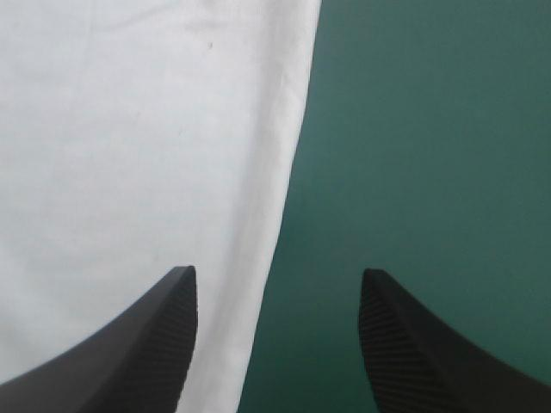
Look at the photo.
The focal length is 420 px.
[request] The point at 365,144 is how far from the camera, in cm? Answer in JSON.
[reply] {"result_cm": 26.3}
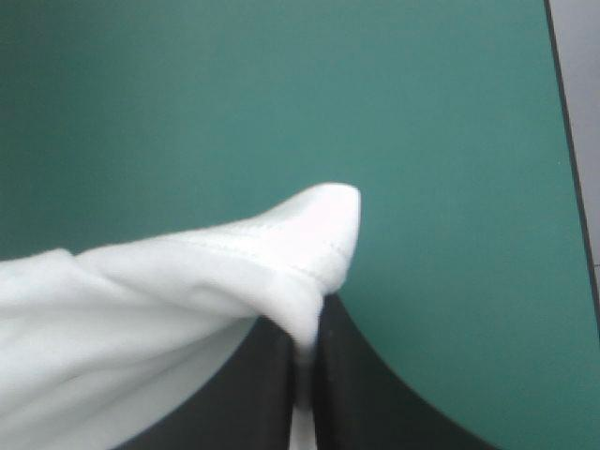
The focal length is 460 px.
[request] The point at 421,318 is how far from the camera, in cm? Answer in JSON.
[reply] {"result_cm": 19.0}
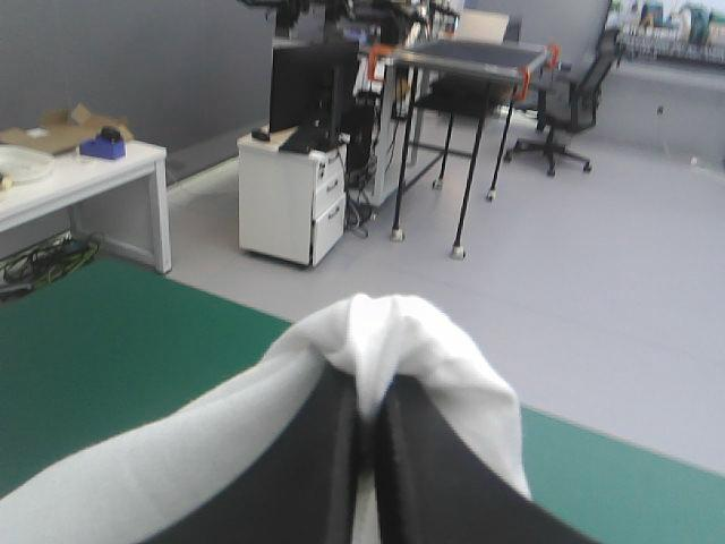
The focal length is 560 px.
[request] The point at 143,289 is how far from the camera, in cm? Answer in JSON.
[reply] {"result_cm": 108.0}
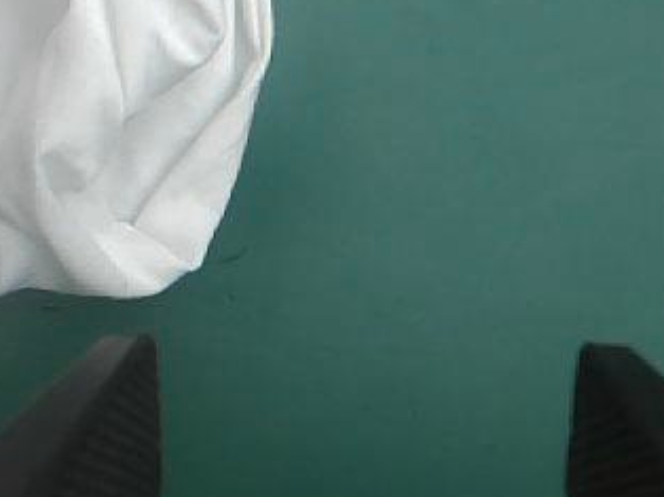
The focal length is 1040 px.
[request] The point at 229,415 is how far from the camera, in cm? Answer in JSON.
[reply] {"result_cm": 27.1}
